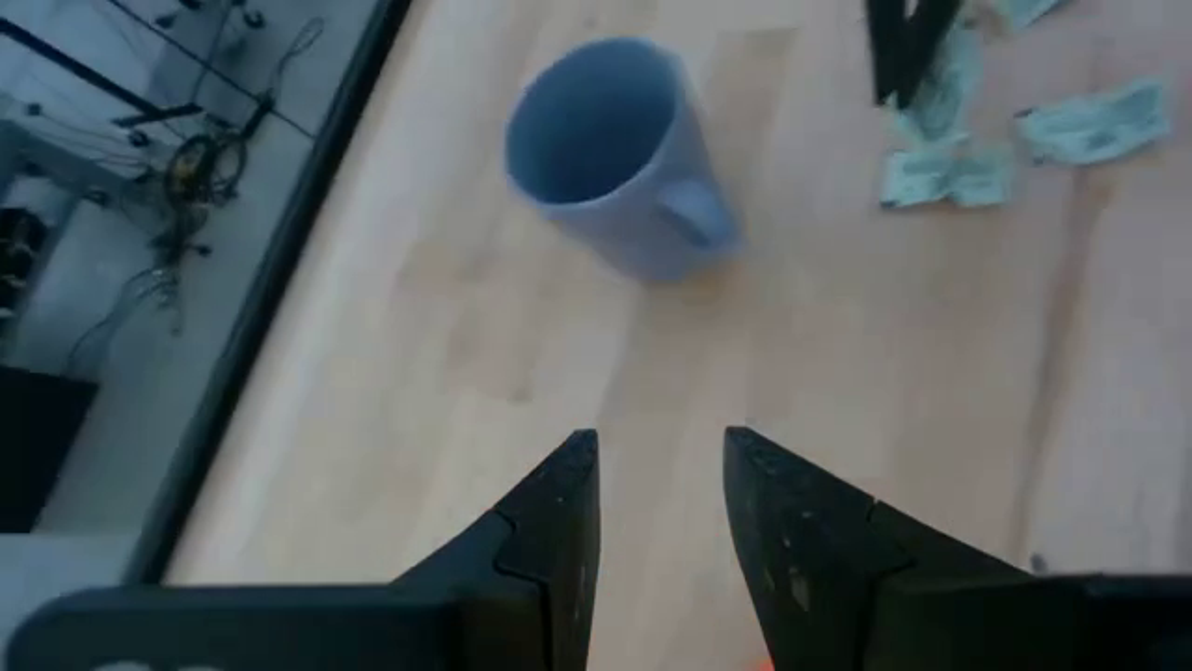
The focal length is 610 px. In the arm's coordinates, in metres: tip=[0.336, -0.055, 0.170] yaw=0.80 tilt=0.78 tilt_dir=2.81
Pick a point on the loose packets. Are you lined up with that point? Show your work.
Loose packets: pixel (950, 172)
Going straight down, the gripper lands at: (785, 511)
Gap right in the picture ≈ 0.091 m
Gap up in the picture ≈ 0.151 m
Picture right, in the arm's axes = (cos(yaw), sin(yaw)) = (cos(0.80), sin(0.80)) = (0.697, 0.717)
Picture up, in the arm's axes = (-sin(yaw), cos(yaw)) = (-0.717, 0.697)
Move = gap right * picture right + gap up * picture up = 0.091 * (0.697, 0.717) + 0.151 * (-0.717, 0.697) = (-0.045, 0.170) m
New position = tip + move = (0.336, -0.055) + (-0.045, 0.170) = (0.291, 0.115) m
Length of the move = sqrt((-0.045)^2 + 0.170^2) = 0.176 m
Lined up (within 0.02 m)? 0.176 >= 0.02, so no
